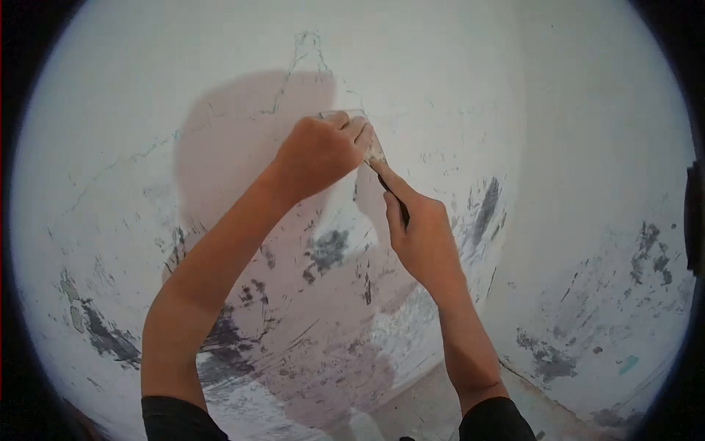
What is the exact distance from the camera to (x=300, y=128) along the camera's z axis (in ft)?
0.687

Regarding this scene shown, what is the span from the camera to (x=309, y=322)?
43.3 centimetres

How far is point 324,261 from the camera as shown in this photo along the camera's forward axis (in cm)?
39.4

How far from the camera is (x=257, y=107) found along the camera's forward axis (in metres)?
0.246

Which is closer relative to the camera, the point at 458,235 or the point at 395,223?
the point at 395,223

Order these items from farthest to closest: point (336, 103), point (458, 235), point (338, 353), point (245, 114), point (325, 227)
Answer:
point (458, 235) → point (338, 353) → point (325, 227) → point (336, 103) → point (245, 114)

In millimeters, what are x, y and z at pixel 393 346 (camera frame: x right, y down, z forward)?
(122, 438, 680)

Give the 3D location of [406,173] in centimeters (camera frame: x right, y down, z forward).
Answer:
(9.4, -8.7, 41.9)

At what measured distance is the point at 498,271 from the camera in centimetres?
100.6

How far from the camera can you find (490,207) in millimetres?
685

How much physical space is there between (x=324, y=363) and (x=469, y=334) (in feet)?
1.485

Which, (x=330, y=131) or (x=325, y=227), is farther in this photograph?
(x=325, y=227)

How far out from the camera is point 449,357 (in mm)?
263

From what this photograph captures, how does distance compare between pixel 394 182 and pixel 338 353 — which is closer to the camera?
pixel 394 182

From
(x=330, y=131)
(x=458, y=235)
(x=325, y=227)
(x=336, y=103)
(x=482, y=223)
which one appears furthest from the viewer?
(x=482, y=223)

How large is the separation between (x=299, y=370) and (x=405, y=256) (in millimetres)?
474

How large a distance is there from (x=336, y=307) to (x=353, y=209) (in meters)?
0.221

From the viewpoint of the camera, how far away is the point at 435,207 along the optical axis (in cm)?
22.7

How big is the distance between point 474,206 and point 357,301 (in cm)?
43.9

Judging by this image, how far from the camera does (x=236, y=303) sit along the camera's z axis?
0.326 meters

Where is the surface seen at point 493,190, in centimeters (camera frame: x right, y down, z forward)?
(46.1, -9.5, 66.3)

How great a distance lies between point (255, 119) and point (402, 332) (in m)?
0.709

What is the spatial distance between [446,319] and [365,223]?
22.7cm
